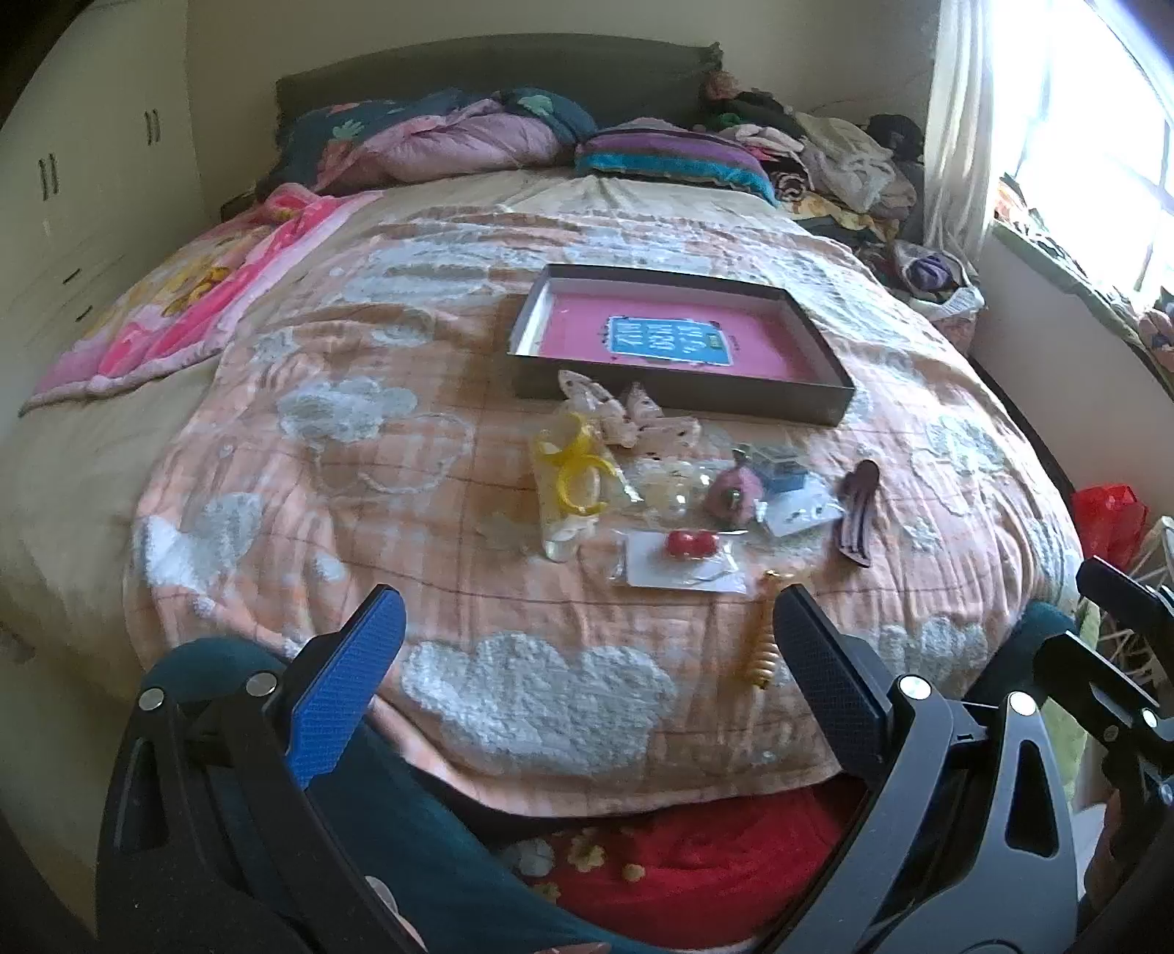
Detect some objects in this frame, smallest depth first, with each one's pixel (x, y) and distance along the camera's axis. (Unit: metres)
- gold spiral hair tie: [764, 660]; 0.231 m
- yellow hair tie: [577, 466]; 0.268 m
- yellow hair tie: [581, 444]; 0.270 m
- pink plush keychain: [732, 497]; 0.279 m
- pink shallow box: [695, 343]; 0.441 m
- striped pillow: [642, 147]; 1.070 m
- clothes pile: [850, 184]; 1.303 m

